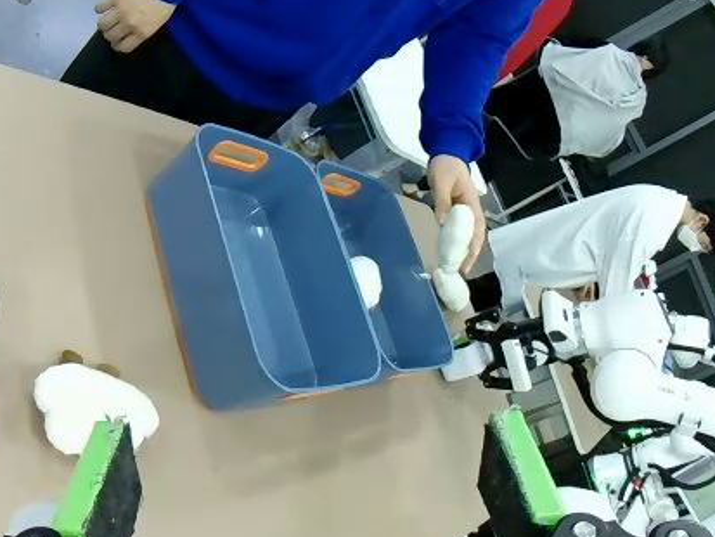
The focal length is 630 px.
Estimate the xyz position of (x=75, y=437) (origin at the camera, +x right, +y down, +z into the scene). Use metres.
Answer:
(-0.202, 0.123, 0.411)

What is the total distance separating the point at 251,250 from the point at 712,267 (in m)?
4.436

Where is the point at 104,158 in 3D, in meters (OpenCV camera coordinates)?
(-0.254, -0.112, 0.592)

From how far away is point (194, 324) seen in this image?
1.847ft

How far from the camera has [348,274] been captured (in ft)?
2.298

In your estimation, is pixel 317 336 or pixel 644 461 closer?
pixel 317 336

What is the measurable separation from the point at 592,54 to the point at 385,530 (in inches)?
117.51

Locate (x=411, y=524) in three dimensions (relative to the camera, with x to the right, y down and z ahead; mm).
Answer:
(71, 323, 752)

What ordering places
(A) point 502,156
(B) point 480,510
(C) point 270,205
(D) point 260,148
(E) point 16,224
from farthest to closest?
(A) point 502,156 → (B) point 480,510 → (C) point 270,205 → (D) point 260,148 → (E) point 16,224

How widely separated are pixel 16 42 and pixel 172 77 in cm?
118.2

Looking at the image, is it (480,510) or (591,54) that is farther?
(591,54)

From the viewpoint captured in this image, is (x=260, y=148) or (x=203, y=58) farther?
(x=203, y=58)

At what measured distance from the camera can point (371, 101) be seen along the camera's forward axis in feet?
4.380

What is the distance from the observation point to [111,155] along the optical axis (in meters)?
0.602

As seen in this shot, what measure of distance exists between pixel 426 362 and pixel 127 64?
1.914ft

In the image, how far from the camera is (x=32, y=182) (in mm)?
503

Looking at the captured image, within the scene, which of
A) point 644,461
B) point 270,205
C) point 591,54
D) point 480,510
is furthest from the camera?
point 591,54

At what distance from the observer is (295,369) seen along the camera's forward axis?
69.3cm

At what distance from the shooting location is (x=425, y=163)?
1.411 m

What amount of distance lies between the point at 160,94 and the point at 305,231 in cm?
31.1

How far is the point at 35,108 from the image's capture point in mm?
538

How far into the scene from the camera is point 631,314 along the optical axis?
2.806 feet

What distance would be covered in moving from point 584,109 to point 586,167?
5.692ft
